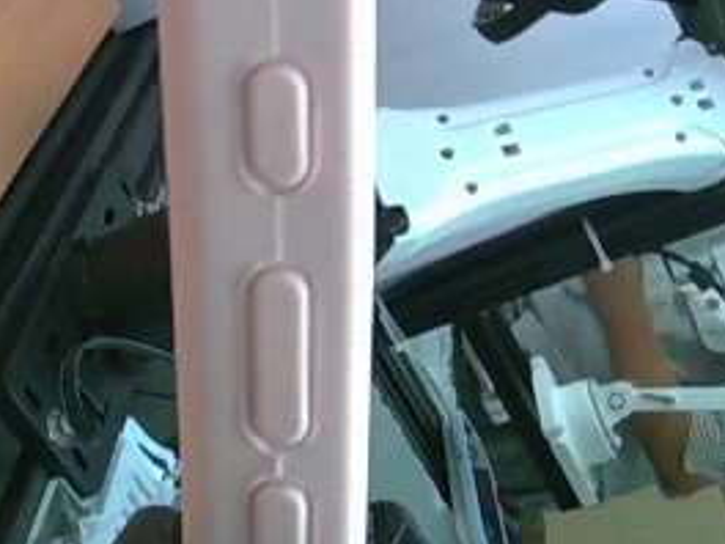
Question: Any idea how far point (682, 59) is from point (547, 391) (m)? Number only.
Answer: 1.066

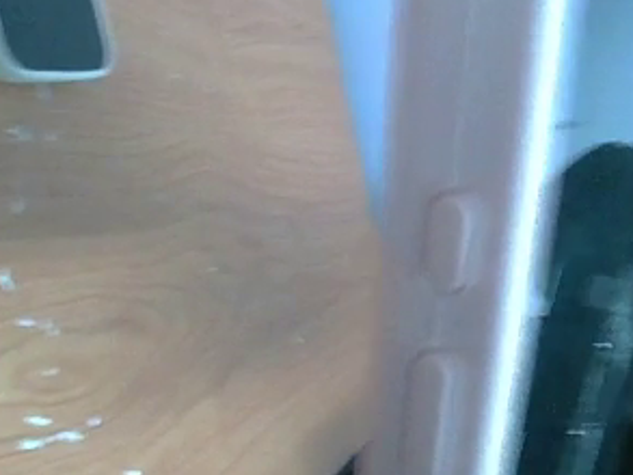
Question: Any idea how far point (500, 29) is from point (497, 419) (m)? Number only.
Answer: 0.036

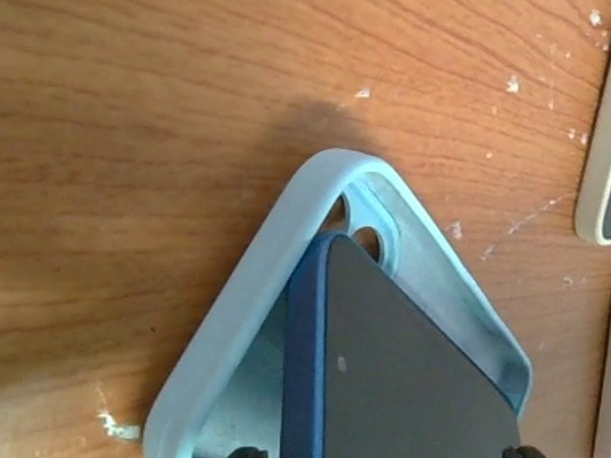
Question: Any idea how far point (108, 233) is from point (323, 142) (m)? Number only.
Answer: 0.049

